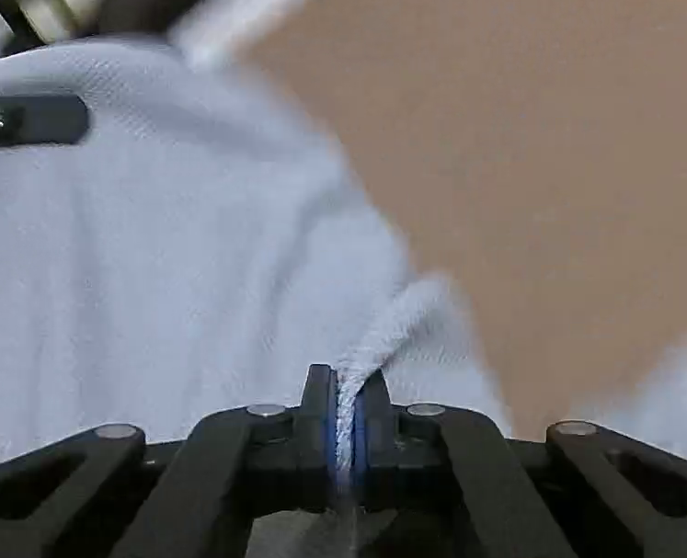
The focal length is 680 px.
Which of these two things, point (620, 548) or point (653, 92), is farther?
point (653, 92)

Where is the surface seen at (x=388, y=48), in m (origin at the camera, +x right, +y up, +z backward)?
(0.031, 0.160, -0.454)

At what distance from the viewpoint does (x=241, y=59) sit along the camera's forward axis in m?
0.536

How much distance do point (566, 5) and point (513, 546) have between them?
0.424 metres

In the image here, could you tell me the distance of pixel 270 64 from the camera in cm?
50.7

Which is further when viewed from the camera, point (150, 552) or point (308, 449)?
point (308, 449)

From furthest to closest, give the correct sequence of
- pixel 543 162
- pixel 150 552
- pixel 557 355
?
pixel 543 162 → pixel 557 355 → pixel 150 552

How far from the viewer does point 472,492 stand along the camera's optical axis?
75 mm

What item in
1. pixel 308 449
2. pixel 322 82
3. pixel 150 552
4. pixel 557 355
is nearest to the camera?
pixel 150 552

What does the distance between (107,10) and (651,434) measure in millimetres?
468

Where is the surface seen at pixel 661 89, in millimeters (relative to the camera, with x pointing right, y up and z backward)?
(164, 95, -314)

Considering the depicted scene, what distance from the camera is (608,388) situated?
216mm

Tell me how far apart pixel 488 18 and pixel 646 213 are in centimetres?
22.8

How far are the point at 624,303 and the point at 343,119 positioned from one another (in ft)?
0.738

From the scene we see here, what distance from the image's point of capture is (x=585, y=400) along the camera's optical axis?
8.53 inches

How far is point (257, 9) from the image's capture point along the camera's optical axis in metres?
0.585

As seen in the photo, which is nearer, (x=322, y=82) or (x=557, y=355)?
(x=557, y=355)

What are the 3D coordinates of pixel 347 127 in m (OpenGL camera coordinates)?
(0.002, 0.090, -0.397)

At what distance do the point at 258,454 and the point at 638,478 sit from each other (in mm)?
52

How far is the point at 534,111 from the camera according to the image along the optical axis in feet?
1.116

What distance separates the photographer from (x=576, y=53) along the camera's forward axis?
1.194ft

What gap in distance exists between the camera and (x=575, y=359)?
22.9 cm

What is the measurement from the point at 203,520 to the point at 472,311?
207 millimetres
